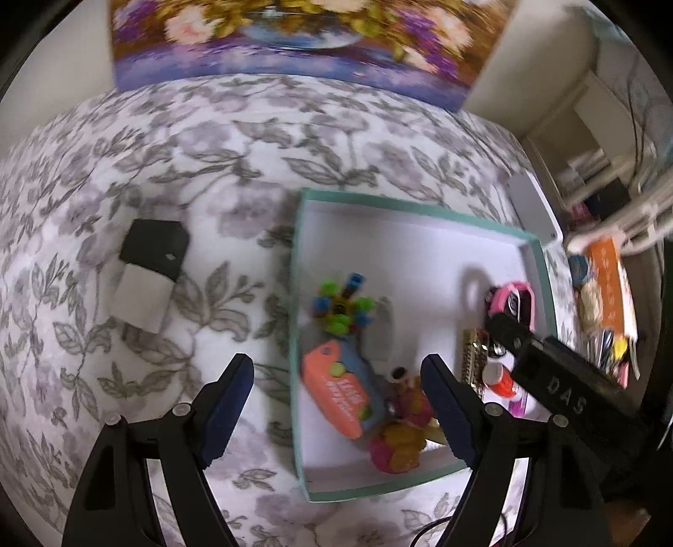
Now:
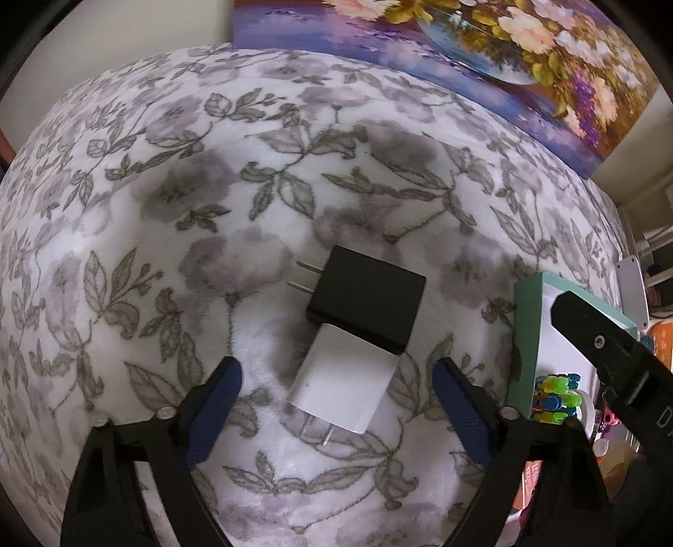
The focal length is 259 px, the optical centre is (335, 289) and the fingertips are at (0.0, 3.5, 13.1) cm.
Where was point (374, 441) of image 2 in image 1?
[174, 348]
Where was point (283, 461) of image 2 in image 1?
[125, 368]
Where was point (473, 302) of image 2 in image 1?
[250, 234]
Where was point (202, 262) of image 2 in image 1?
[86, 251]
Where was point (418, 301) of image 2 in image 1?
[185, 240]
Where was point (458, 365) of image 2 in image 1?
[233, 285]
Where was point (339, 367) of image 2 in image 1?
[133, 288]
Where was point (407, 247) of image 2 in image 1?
[195, 208]
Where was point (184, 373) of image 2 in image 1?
[78, 318]
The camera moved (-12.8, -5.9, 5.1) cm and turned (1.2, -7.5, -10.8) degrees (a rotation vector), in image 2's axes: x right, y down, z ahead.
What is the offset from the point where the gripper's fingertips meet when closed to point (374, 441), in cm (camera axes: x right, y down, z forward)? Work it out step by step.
In image 1: (174, 348)
Lens distortion: too large to triangulate
Depth: about 12.8 cm
Right of the camera: about 2.2 cm
Down from the camera: about 8.7 cm
Offset = (right, down, depth) - fingertips = (2.2, 8.7, 12.8) - (0.0, 3.5, 13.1) = (2.2, 5.2, -0.3) cm
Is that point where the fingertips would close? no
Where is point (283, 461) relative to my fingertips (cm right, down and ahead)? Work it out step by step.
In image 1: (125, 368)
Lens distortion: too large to triangulate
Depth: about 11.8 cm
Right of the camera: about -2.9 cm
Down from the camera: about 9.5 cm
Offset = (right, down, depth) - fingertips = (-2.9, 9.5, 11.8) - (0.0, 3.5, 13.1) = (-2.9, 6.0, -1.3) cm
Is that point where the fingertips would close? no
